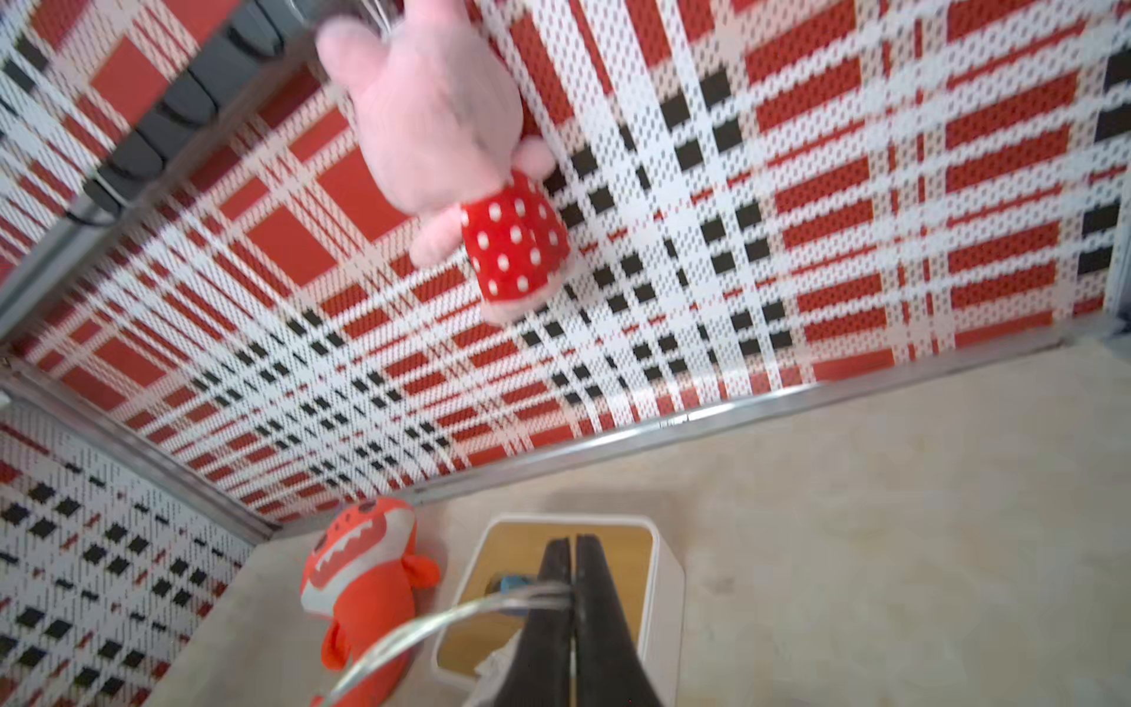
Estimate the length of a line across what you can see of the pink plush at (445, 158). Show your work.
Real size ≈ 10.3 cm
Opposite edges: (380, 189), (521, 124)
Apparent size = √((521 - 380)² + (189 - 124)²) = 155 px
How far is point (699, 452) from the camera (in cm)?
40.3
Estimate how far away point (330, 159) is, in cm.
35.9
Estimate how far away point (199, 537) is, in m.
0.701
